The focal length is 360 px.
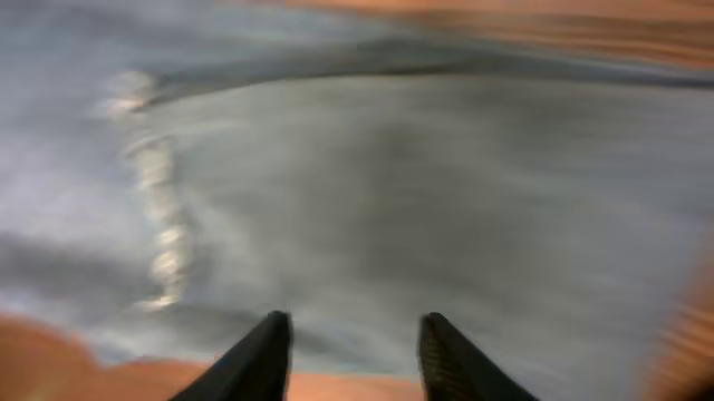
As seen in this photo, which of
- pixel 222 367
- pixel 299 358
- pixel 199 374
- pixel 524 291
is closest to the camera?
pixel 222 367

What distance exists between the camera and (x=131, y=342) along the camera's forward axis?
0.930 feet

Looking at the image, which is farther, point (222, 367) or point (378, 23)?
point (378, 23)

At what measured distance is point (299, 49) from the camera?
0.172 meters

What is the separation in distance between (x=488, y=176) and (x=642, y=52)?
77 millimetres

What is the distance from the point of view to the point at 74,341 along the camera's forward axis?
11.75 inches

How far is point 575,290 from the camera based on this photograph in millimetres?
190

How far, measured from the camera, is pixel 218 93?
189 mm

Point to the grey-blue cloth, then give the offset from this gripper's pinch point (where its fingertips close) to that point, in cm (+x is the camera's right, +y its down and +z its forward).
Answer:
(391, 189), offset (2.0, -4.0, 9.5)

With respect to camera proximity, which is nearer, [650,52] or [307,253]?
[650,52]

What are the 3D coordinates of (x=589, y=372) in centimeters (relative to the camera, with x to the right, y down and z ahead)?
(13.7, 10.1, 20.7)

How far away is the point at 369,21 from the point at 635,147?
0.131 meters

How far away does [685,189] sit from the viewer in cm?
16.1

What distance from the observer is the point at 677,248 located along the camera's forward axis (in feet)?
0.563

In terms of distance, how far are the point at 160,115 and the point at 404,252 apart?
156mm

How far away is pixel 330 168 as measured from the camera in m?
0.192

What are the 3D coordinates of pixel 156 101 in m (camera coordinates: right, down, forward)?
(-0.109, -0.054, 0.198)

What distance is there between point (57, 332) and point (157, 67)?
0.255m
